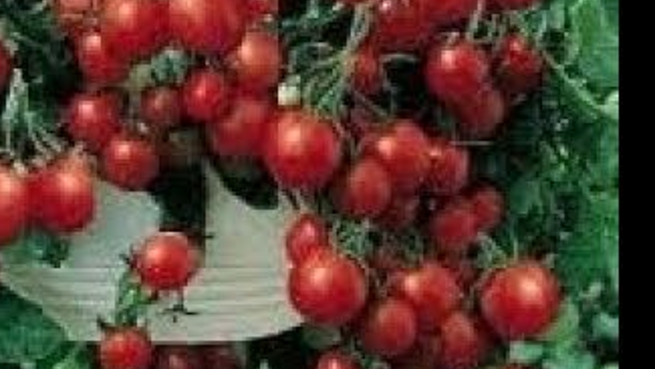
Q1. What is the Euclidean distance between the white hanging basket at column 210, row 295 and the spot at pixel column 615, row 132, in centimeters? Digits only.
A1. 17

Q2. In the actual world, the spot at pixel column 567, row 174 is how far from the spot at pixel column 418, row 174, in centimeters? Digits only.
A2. 12

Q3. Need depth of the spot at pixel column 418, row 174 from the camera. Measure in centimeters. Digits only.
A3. 115

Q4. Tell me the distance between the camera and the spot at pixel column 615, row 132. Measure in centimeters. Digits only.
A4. 125

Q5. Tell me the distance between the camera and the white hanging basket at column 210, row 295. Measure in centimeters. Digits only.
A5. 120

